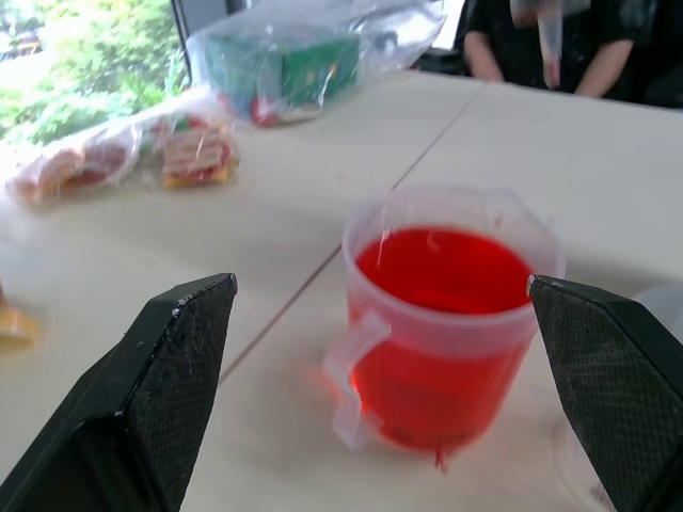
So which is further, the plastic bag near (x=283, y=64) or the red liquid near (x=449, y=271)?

The plastic bag.

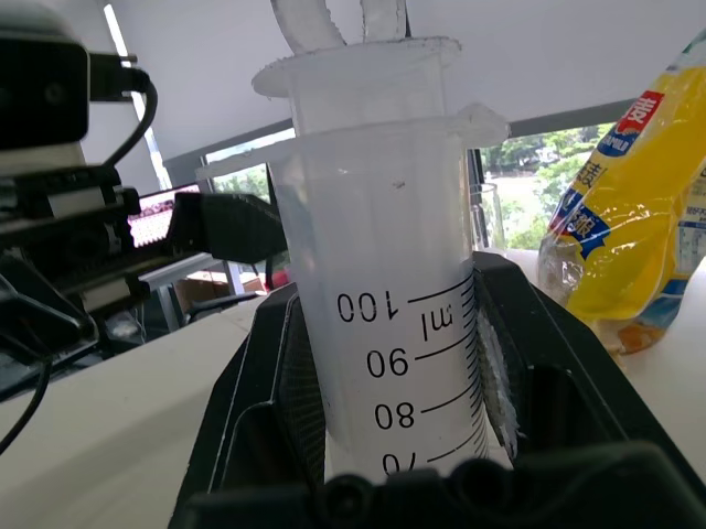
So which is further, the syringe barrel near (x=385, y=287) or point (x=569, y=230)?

Point (x=569, y=230).

